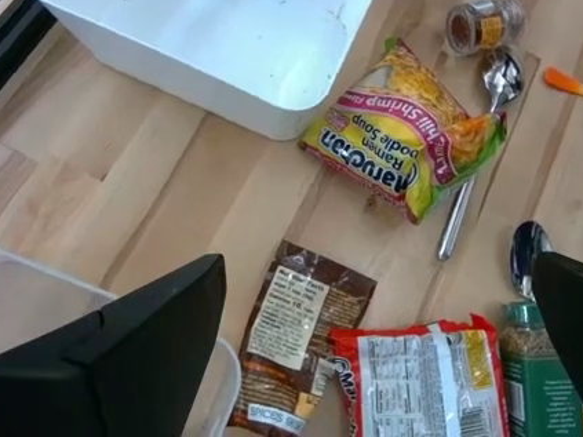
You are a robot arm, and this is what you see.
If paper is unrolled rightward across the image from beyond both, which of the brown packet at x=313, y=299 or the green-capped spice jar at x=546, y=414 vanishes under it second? The green-capped spice jar.
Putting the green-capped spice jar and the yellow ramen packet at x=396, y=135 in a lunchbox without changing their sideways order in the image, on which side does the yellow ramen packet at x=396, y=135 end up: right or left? Left.
